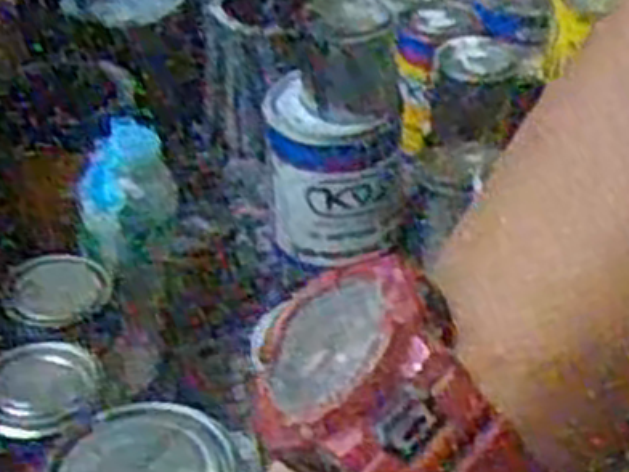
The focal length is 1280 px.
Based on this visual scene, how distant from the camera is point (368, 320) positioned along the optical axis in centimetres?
28.4

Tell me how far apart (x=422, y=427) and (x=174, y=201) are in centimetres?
54.3

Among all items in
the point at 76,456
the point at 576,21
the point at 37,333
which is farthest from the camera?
the point at 576,21

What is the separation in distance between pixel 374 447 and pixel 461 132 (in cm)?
77.1

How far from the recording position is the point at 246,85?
3.277 feet

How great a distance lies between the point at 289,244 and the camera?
3.186ft

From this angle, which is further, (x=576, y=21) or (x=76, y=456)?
(x=576, y=21)

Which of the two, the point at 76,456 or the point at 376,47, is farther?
the point at 376,47

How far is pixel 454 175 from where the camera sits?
3.221 ft

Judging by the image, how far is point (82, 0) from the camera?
1.152 m

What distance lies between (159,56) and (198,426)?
37.4cm

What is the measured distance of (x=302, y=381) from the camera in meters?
0.293

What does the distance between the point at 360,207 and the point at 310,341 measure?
0.675 meters

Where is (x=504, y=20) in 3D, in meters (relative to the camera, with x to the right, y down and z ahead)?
(0.166, -0.188, 1.111)

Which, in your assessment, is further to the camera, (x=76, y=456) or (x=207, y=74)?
(x=207, y=74)

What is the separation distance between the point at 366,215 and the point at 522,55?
0.190 metres

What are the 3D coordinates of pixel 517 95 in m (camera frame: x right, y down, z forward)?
(0.162, -0.112, 1.020)

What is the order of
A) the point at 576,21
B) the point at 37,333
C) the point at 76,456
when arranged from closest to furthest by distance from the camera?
1. the point at 76,456
2. the point at 37,333
3. the point at 576,21

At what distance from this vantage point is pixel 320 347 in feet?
0.969

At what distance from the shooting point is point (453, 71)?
100.1cm

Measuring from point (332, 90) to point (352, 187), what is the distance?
83mm

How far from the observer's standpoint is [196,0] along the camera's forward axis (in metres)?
1.124

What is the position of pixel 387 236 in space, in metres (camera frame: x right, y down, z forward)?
(0.056, 0.001, 0.988)
